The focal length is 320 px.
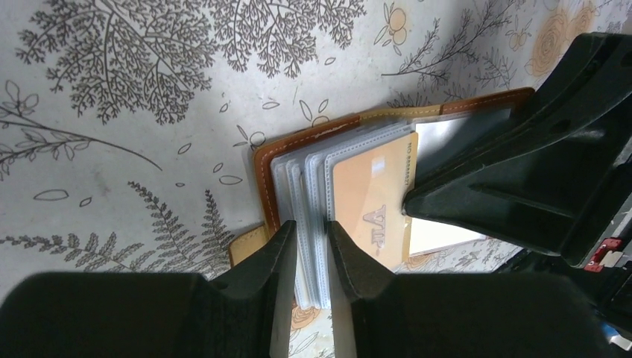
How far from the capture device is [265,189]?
0.476 ft

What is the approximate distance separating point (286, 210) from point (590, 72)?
0.503ft

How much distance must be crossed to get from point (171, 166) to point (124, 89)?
31 mm

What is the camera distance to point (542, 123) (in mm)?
148

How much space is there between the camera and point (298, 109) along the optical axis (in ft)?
0.460

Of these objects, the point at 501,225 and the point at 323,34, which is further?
the point at 501,225

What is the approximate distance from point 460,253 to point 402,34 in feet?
0.691

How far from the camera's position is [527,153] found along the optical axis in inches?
5.68

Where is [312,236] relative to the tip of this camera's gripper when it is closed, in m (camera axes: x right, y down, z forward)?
(0.000, 0.007, 0.003)

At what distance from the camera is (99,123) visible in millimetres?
103

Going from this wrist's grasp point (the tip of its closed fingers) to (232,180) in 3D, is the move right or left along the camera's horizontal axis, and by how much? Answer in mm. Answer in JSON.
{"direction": "left", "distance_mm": 34}

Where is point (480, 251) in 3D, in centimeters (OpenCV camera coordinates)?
(15.8, 6.7, 30.9)

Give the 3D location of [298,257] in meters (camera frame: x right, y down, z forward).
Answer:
(-0.010, 0.038, 0.161)

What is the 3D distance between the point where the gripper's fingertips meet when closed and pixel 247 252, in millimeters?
36

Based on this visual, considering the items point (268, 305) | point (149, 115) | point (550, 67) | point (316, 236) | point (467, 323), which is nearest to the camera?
point (467, 323)

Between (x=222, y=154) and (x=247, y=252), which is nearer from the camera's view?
(x=222, y=154)

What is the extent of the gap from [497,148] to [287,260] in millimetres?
117

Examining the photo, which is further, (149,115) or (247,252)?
(247,252)

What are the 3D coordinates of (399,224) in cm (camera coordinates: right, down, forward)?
(4.7, 2.4, 18.2)

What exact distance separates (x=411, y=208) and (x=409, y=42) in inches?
3.33

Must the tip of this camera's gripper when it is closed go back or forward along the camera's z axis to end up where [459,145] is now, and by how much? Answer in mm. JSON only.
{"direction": "forward", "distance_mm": 28}

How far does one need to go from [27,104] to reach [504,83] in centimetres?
25.0

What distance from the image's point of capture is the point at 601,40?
0.144 m

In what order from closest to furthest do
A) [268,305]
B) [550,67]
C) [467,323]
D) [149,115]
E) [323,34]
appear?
[467,323] < [268,305] < [149,115] < [323,34] < [550,67]

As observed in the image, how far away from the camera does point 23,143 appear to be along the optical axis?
95 millimetres

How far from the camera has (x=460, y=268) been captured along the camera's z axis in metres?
0.301

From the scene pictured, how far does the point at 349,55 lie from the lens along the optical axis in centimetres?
14.3
